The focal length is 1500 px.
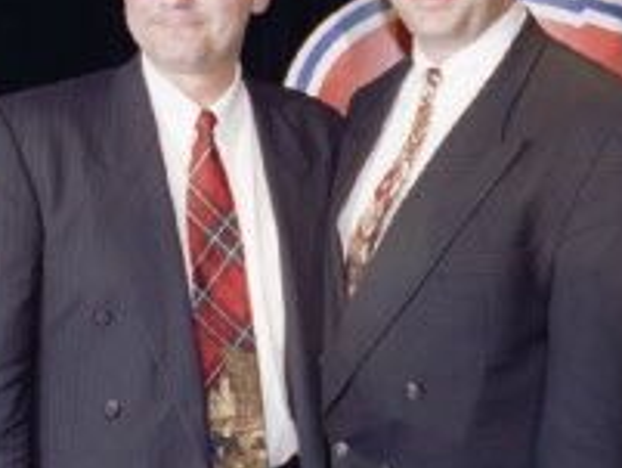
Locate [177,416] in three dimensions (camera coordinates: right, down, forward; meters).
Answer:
(-0.18, 0.24, 2.02)

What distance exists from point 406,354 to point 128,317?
380mm

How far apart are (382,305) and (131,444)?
15.5 inches

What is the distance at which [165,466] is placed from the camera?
202cm

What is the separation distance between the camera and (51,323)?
2048 mm

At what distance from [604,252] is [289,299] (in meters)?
0.47

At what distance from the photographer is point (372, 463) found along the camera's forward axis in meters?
2.00

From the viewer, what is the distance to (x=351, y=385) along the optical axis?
1.98m

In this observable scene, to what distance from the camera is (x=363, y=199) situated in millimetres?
2089

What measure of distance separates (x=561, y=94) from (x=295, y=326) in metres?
0.48

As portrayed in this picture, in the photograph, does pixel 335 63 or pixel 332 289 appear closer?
pixel 332 289

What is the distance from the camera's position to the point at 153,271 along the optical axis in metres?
2.03

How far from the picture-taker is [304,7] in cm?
316

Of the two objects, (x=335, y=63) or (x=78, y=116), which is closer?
(x=78, y=116)

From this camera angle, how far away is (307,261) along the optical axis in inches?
83.9

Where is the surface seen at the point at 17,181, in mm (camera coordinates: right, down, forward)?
(-391, -69, 2044)

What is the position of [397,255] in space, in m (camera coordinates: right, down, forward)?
(0.11, 0.03, 1.93)

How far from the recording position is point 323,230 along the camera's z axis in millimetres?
2162

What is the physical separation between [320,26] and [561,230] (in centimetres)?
138

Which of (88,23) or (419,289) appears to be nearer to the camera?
(419,289)

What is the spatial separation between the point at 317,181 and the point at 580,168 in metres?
0.45
